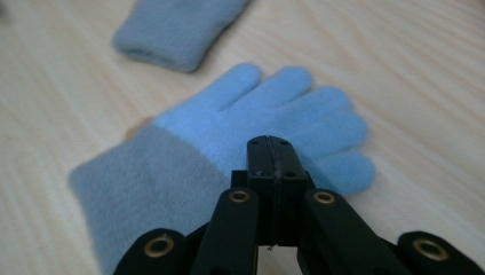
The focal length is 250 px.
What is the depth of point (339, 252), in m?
0.050
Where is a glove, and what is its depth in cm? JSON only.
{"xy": [150, 186], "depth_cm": 10.1}
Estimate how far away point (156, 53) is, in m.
0.137
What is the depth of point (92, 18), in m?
0.171
